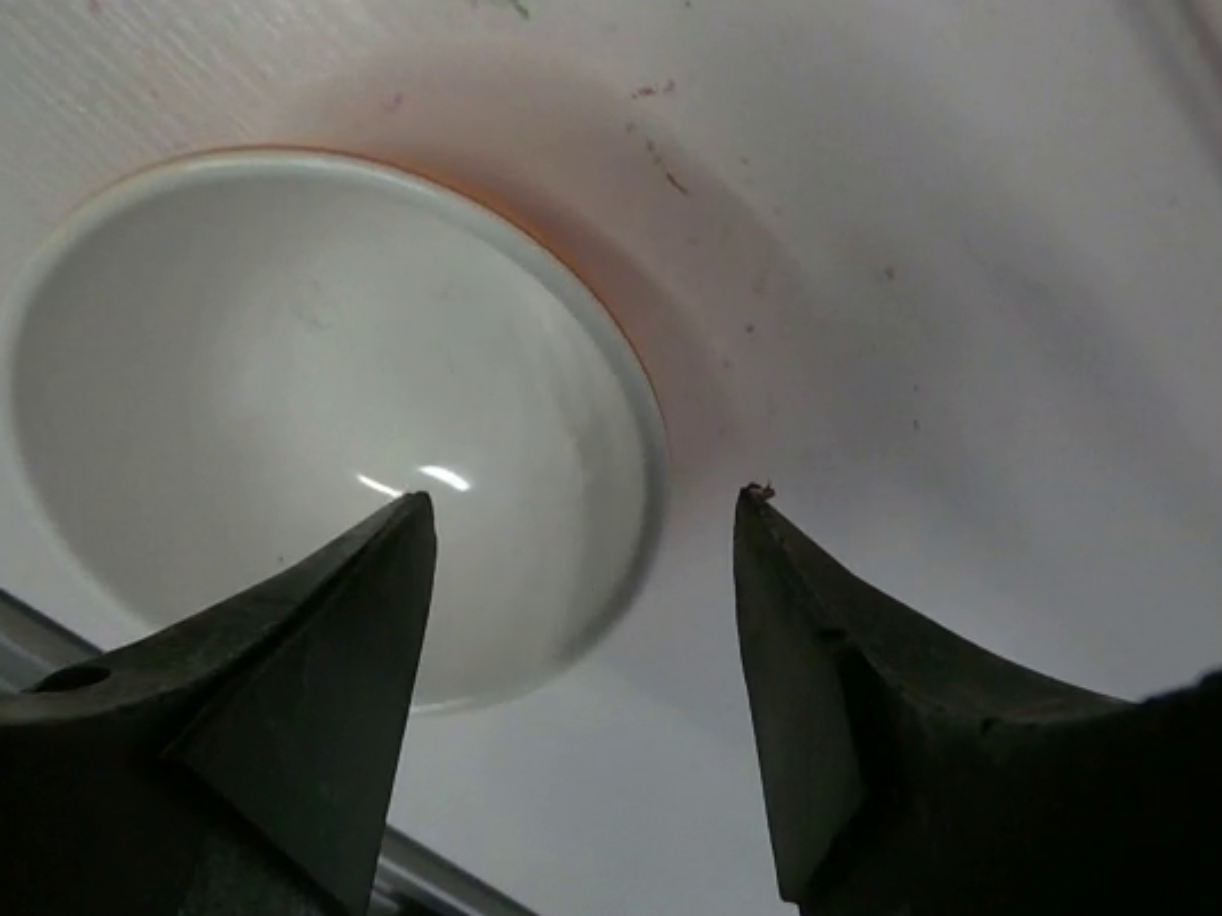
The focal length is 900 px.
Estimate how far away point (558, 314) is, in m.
0.20
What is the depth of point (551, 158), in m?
0.18
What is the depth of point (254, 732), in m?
0.08
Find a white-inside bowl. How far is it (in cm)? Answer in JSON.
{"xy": [256, 343], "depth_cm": 20.1}
